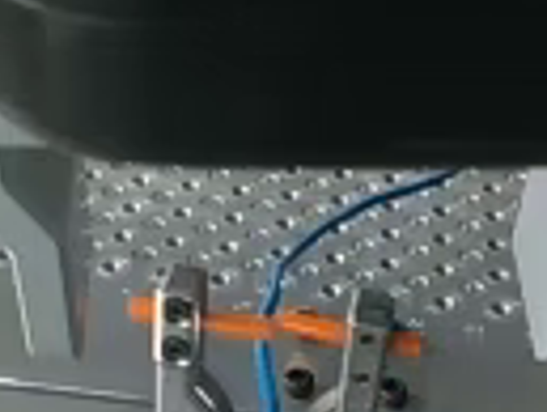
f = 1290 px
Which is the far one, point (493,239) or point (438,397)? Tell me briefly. Probably point (493,239).
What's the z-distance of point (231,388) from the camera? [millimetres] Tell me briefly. Close to 411 mm.
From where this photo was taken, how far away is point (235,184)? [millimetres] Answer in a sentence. It's roughly 516 mm from the lens.
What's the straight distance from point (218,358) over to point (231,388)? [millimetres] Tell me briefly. Looks like 15 mm.
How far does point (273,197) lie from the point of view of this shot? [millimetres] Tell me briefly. 509 mm or so.
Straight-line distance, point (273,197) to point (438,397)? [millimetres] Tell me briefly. About 127 mm.
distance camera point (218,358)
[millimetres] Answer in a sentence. Its depth is about 423 mm.
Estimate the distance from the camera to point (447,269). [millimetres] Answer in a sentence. The depth is 477 mm.
